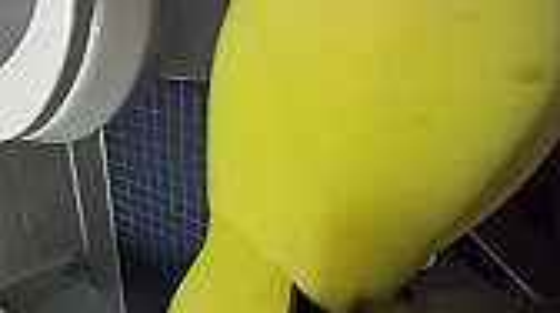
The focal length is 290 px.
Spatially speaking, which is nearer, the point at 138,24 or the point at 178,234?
the point at 138,24

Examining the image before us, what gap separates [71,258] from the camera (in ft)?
3.215

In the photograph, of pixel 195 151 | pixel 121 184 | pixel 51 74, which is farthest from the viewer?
pixel 121 184

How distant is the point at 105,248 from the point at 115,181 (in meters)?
0.277

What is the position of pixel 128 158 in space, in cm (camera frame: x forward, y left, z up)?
(93.7, 46.3, 0.3)

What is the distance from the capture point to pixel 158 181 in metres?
0.891

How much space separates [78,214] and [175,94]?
572 millimetres

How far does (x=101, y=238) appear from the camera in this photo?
1.060 meters

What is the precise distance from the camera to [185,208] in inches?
33.88

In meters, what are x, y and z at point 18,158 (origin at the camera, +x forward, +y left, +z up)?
(0.804, 0.706, 0.003)

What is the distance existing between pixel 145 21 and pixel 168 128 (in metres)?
0.597

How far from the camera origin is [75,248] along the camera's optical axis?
994 mm

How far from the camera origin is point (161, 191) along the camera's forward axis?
89.5 cm

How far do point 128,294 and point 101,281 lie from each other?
0.121 meters

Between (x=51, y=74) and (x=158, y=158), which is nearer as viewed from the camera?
(x=51, y=74)

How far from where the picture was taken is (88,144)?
0.949m

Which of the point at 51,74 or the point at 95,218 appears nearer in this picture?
the point at 51,74

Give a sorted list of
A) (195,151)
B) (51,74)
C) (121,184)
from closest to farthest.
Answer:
(51,74) < (195,151) < (121,184)

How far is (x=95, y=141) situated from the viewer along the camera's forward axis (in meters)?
0.961

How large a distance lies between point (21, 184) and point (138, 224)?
344mm

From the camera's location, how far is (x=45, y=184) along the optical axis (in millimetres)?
875

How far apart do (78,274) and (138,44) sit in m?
1.057

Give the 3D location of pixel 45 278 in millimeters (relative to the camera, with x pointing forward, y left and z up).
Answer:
(915, 719, -377)
